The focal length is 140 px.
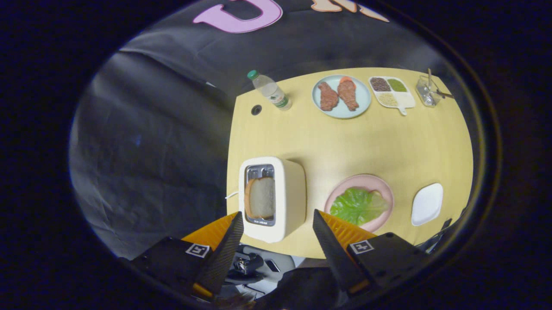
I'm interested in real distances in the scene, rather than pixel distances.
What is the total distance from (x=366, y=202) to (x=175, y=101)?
0.876m

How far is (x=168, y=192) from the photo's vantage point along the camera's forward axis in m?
0.537

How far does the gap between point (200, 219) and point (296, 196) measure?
2.327 ft

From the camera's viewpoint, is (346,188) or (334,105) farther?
(334,105)

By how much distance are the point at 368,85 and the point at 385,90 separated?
2.85 inches

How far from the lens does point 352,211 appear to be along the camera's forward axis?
328 millimetres

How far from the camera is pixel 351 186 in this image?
1.162 ft

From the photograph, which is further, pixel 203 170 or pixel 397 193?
pixel 203 170

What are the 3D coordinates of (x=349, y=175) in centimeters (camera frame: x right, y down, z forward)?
(19.8, 4.8, 37.0)

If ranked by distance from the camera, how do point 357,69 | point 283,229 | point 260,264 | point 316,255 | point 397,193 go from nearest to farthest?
point 283,229
point 397,193
point 316,255
point 357,69
point 260,264

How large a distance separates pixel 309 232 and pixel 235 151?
0.459 metres

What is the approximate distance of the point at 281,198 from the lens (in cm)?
27.3

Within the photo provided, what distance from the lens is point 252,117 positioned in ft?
1.879

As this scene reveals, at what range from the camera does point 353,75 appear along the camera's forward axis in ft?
1.328

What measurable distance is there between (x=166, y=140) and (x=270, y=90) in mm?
540

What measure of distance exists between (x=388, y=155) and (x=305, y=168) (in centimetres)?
26.6

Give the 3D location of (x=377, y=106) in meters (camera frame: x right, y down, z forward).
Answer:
(0.321, -0.206, 0.353)

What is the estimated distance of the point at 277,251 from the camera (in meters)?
0.420

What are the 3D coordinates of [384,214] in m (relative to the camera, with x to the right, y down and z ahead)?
(0.293, 0.174, 0.290)

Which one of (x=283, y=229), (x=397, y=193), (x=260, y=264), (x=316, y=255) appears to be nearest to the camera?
(x=283, y=229)

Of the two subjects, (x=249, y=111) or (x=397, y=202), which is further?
(x=249, y=111)

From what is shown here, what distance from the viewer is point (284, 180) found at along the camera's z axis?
0.279 m

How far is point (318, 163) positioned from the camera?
1.370 feet
